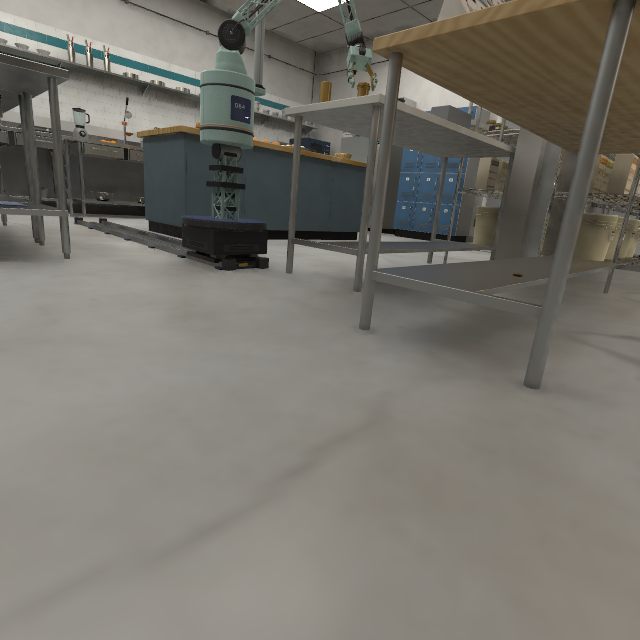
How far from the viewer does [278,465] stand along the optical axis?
2.061 ft

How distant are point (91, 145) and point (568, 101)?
510.5 centimetres

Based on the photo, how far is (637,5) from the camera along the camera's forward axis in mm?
804

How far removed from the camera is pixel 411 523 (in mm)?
534

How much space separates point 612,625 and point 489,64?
4.284 ft

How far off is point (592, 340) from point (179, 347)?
140.9 centimetres

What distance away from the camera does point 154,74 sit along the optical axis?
580.9 cm

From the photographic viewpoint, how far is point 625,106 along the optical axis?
4.803ft

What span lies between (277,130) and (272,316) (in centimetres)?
695.0

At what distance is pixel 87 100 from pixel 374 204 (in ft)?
18.880

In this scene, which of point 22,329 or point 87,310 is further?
point 87,310

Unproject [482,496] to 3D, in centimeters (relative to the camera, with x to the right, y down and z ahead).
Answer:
(23.7, 25.7, 59.8)

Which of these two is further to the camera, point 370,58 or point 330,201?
point 330,201

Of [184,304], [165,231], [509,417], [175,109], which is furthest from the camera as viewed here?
[175,109]

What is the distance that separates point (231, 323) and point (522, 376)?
859 mm

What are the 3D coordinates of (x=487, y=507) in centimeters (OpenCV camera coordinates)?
(23.5, 26.4, 57.6)

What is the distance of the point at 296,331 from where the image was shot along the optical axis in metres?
1.288

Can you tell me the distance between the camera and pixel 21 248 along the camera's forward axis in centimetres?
238.0

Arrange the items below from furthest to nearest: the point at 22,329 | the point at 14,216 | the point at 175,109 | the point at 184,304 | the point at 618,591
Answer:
the point at 175,109 → the point at 14,216 → the point at 184,304 → the point at 22,329 → the point at 618,591

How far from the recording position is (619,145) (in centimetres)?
214.6

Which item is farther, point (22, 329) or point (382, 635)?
point (22, 329)

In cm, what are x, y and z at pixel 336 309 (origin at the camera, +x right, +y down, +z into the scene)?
(6.5, -4.1, 160.4)

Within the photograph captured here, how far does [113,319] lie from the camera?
1251 millimetres
